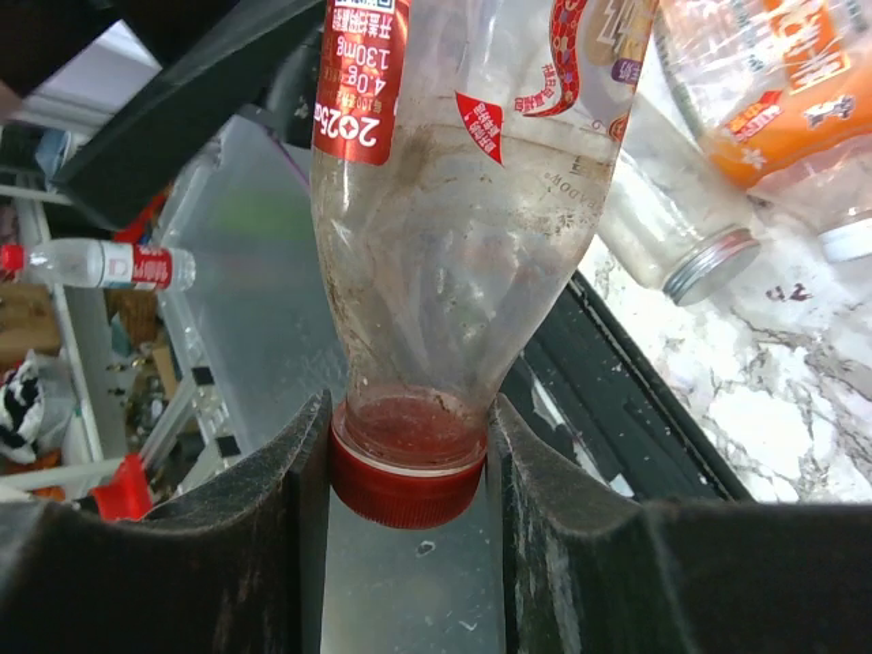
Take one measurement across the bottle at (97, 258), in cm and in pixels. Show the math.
True size ≈ 6.3 cm
Edges: (96, 286), (98, 239)
Size in pixels = sqrt((98 - 96)^2 + (286 - 239)^2) = 47 px
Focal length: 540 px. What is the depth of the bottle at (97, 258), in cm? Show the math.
Distance = focal length * true size / size in pixels = 540 * 6.3 / 47 = 72.4 cm
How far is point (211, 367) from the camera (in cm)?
78.2
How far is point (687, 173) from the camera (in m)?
0.339
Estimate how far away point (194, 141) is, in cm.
15.0
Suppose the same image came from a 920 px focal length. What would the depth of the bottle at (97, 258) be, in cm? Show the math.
Distance = focal length * true size / size in pixels = 920 * 6.3 / 47 = 123.3 cm
